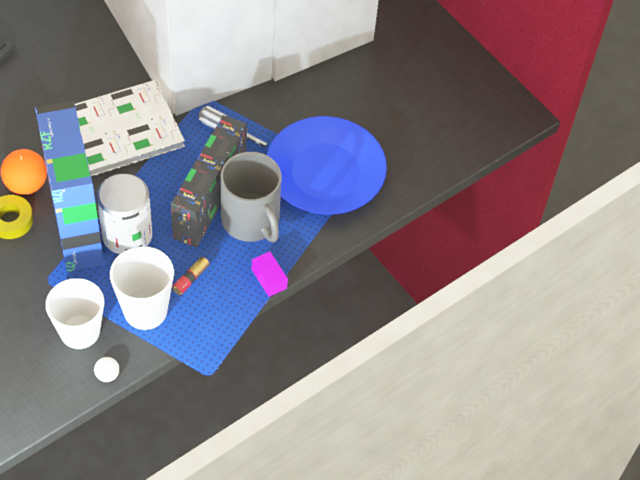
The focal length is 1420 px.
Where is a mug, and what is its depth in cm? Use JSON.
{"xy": [251, 184], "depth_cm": 214.3}
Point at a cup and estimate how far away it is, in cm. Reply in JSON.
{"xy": [141, 282], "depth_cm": 203.8}
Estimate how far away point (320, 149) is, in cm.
221.4
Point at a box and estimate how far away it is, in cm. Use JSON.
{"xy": [70, 185], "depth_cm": 190.7}
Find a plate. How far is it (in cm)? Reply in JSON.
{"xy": [328, 165], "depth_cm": 219.9}
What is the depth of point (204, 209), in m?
2.070
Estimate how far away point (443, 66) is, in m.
2.327
